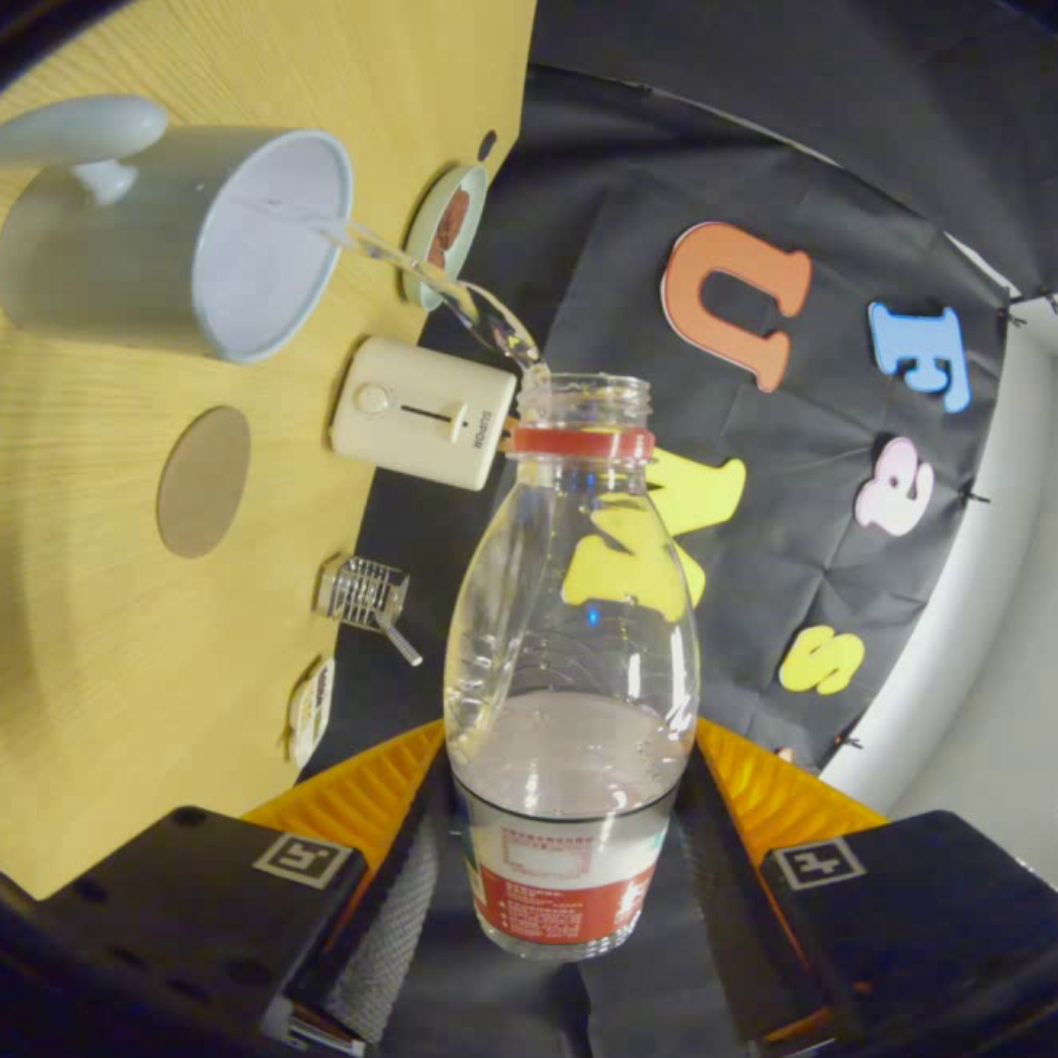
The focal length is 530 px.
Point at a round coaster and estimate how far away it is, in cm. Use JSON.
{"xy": [211, 454], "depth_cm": 26.7}
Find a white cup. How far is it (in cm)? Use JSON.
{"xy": [176, 269], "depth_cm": 7.6}
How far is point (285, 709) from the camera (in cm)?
54.9
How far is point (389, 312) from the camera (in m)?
0.503
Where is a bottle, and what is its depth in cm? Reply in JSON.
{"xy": [570, 658], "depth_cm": 10.0}
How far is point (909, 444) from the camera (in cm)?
103.4
